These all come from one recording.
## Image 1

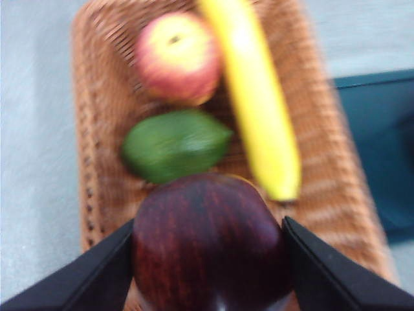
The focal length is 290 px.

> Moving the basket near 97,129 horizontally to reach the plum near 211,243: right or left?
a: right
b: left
a: right
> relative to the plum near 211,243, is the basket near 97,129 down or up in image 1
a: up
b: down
a: up
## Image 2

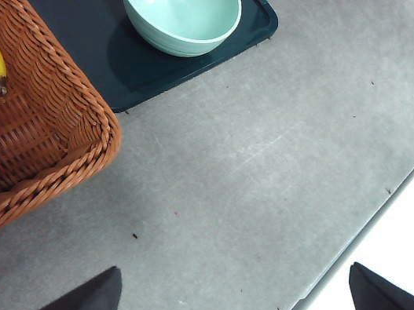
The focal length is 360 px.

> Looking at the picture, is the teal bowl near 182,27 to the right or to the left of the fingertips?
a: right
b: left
b: left
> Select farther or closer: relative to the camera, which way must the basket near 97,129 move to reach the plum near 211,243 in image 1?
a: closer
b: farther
a: closer
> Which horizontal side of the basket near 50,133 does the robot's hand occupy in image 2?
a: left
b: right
b: right
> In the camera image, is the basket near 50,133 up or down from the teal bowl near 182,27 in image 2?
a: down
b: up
a: down
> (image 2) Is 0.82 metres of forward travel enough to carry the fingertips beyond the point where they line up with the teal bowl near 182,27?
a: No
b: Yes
b: Yes
